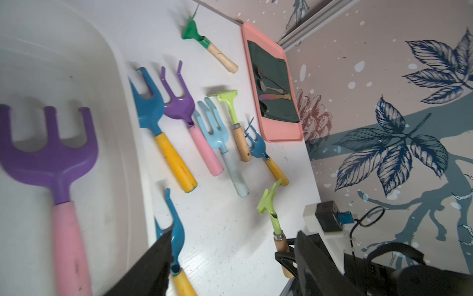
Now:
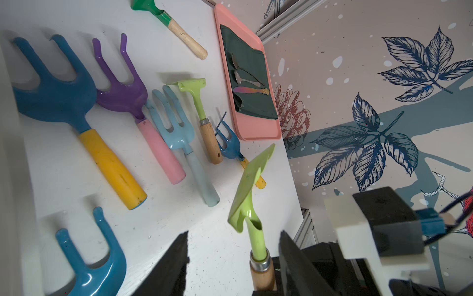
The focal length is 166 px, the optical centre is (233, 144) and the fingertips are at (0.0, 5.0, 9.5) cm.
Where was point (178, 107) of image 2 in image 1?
[216, 115]
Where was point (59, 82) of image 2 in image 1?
[143, 99]
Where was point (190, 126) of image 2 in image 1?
[225, 130]
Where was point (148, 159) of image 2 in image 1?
[196, 156]
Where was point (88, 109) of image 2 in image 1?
[159, 118]
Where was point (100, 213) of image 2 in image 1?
[168, 193]
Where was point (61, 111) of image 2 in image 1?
[144, 120]
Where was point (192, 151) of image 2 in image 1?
[227, 150]
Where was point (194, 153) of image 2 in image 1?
[228, 152]
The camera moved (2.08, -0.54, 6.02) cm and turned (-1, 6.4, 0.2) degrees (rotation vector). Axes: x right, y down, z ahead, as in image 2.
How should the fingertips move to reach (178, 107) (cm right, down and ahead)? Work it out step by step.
In image 1: (216, 115)
Lens distortion: small
Without the rotation = (216, 115) rotated by (1, -6.4, -0.2) degrees = (197, 112)
Parallax in x = 197 − 178 = 19 px
Pixels from centre = 197 − 233 = -36 px
Depth = (focal length × move right − pixels from centre × move ahead) ÷ parallax = (166 × 2.08 − (-36) × 6.02) ÷ 19 = (345.28 − (-216.72)) ÷ 19 = 562 ÷ 19 = 29.6 cm
Right of the camera ≈ -9.8 cm
Down from the camera ≈ -6.1 cm
Offset = (right, down, depth) − fingertips = (-9.8, -6.1, 29.6) − (0.0, 5.0, 9.5) = (-9.8, -11.1, 20.1) cm
Would the fingertips close on that exact spot? no
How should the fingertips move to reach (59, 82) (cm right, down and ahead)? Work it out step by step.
In image 1: (143, 99)
Lens distortion: small
Without the rotation = (143, 99) rotated by (1, -6.4, -0.2) degrees = (117, 93)
Parallax in x = 117 − 59 = 58 px
Pixels from centre = 117 − 233 = -116 px
Depth = (focal length × move right − pixels from centre × move ahead) ÷ parallax = (166 × 2.08 − (-116) × 6.02) ÷ 58 = (345.28 − (-698.32)) ÷ 58 = 1043.6 ÷ 58 = 18.0 cm
Right of the camera ≈ -19.0 cm
Down from the camera ≈ -6.3 cm
Offset = (right, down, depth) − fingertips = (-19.0, -6.3, 18.0) − (0.0, 5.0, 9.5) = (-19.0, -11.3, 8.5) cm
Would the fingertips close on that exact spot? no
